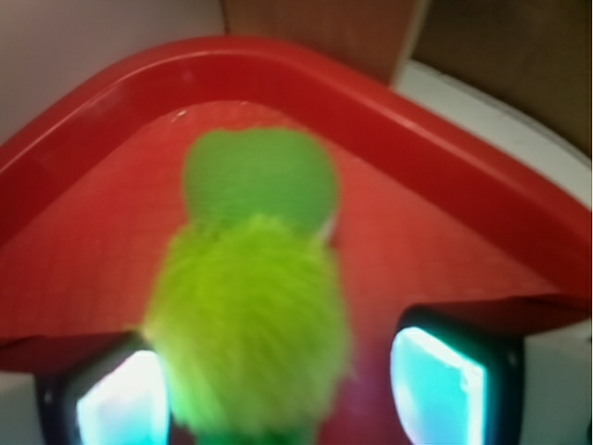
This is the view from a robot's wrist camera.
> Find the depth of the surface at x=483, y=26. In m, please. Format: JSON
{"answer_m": 0.10}
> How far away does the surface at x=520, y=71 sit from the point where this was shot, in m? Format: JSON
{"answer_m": 0.10}
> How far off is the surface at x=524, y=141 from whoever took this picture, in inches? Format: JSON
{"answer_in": 4}
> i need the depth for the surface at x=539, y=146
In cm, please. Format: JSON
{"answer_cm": 11}
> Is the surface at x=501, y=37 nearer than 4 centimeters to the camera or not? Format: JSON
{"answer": false}
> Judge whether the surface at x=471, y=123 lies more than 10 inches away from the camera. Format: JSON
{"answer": false}
